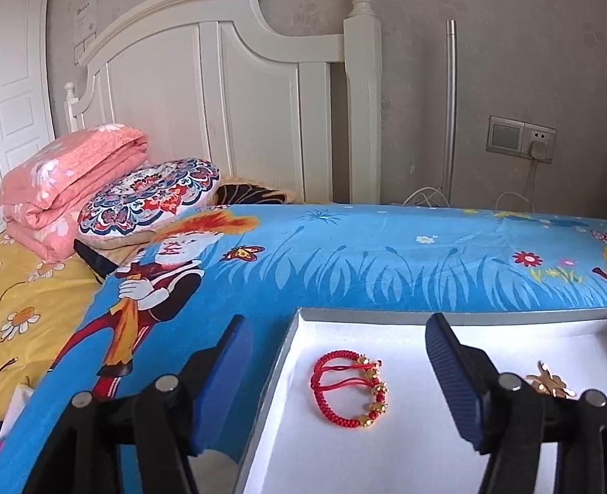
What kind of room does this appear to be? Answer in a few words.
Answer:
A bedroom
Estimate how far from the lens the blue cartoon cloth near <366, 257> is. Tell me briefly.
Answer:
Approximately 33.5 centimeters.
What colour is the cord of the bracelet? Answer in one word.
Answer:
Red
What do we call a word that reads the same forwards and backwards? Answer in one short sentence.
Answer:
It is called a palindrome.
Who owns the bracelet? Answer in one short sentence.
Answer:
I can't tell from the photo who owns it.
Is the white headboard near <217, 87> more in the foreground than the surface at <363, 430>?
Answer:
nope
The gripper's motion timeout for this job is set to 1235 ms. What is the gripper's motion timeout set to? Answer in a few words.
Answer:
1235 ms
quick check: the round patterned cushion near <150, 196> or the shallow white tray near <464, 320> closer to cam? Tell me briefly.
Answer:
It's the shallow white tray.
